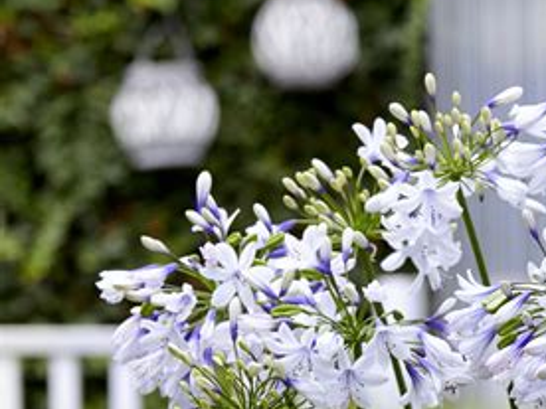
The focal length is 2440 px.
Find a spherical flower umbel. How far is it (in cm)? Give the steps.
Pixel: (262, 350)
Opposite edges: (143, 390), (436, 323)
Apparent size = √((436 − 143)² + (390 − 323)²) = 301 px
True size ≈ 16.4 cm
Distance = focal length × true size ÷ apparent size = 2440 × 16.4 ÷ 301 = 132.9 cm
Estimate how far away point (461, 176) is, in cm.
139.6
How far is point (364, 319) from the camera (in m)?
1.378
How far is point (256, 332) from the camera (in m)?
1.339
